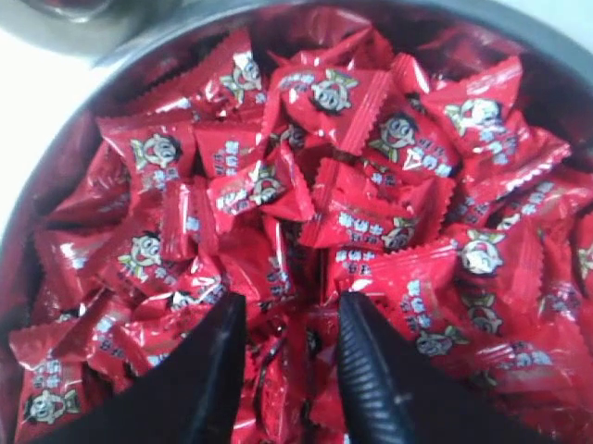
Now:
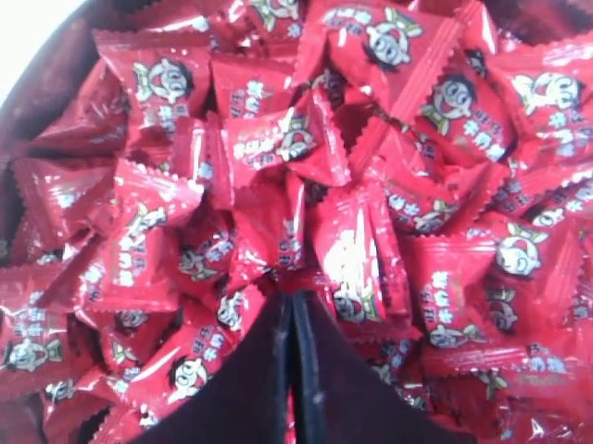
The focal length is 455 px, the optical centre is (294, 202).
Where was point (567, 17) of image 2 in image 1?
[483, 56]
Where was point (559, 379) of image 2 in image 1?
[546, 371]
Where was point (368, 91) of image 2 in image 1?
[321, 134]
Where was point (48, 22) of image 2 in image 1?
[60, 116]
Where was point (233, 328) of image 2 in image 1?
hidden
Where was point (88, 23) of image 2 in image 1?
[93, 114]
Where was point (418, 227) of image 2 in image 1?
[387, 244]
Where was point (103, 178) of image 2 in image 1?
[110, 239]
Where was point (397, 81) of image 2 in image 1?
[342, 123]
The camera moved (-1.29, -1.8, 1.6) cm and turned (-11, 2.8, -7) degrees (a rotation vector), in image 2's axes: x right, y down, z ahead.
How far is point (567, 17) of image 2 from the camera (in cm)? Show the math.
Same point in image 1: (483, 56)
Lens distortion: small
With the camera's turn undone = (483, 56) rotated by (11, -2.8, 7) degrees = (494, -18)
Parallax in x = 494 - 567 = -73 px
Pixels from centre = 494 - 294 = 200 px
Depth = (focal length * move right - pixels from centre * move ahead) / parallax = (455 * (-1.29) - 200 * 1.6) / (-73) = (-586.95 - 320) / (-73) = -906.95 / (-73) = 12.4 cm
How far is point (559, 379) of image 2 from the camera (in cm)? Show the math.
Same point in image 1: (546, 371)
Lens distortion: small
With the camera's turn undone = (546, 371) rotated by (11, -2.8, 7) degrees = (490, 300)
Parallax in y = 300 - 379 = -79 px
Pixels from centre = 300 - 202 = 98 px
Depth = (focal length * move down - pixels from centre * move ahead) / parallax = (455 * (-1.8) - 98 * 1.6) / (-79) = (-819 - 156.8) / (-79) = -975.8 / (-79) = 12.4 cm
